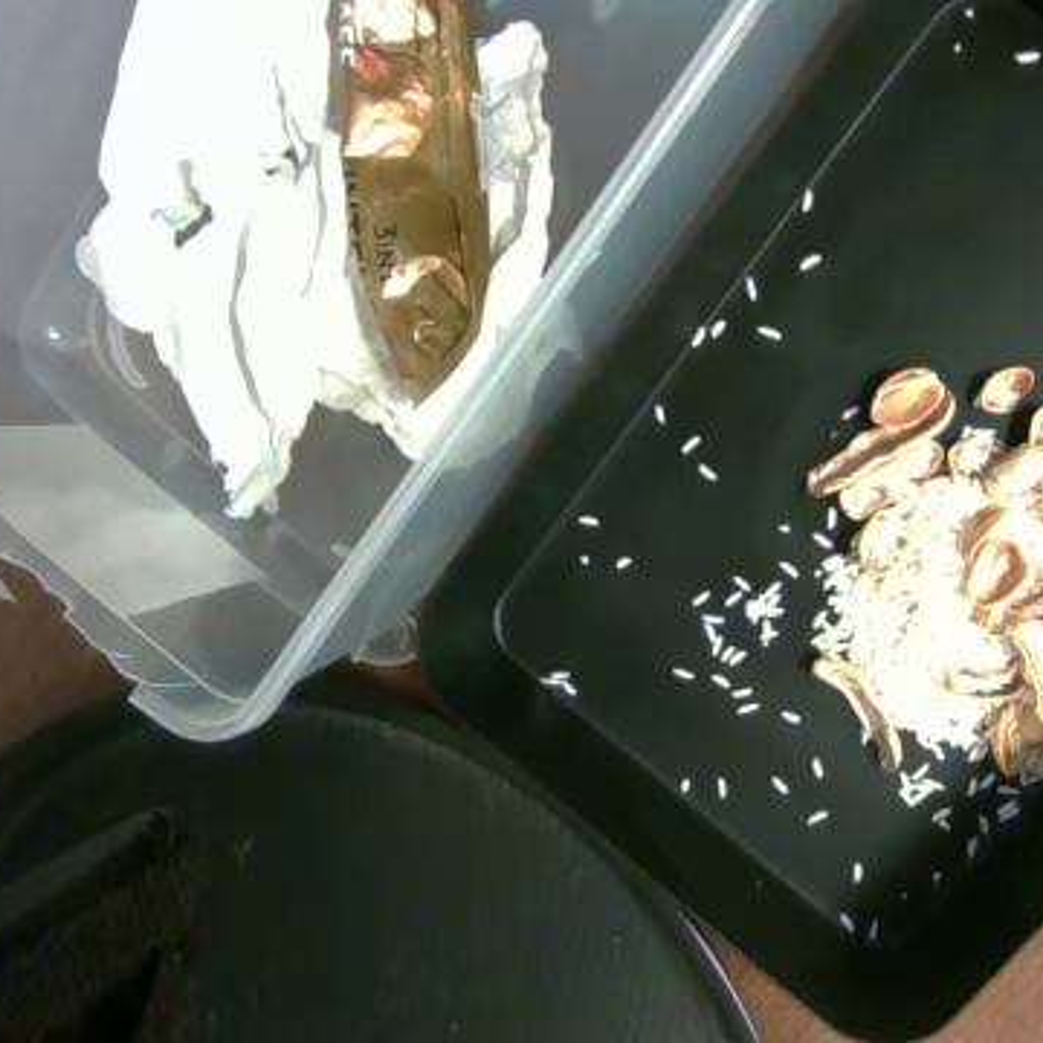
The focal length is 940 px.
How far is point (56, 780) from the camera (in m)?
0.35
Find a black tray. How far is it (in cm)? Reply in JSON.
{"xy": [1003, 183], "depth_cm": 27.1}
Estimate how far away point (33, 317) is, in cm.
32.2
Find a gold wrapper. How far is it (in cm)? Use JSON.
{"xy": [409, 59], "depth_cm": 27.3}
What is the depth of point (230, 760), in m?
0.33
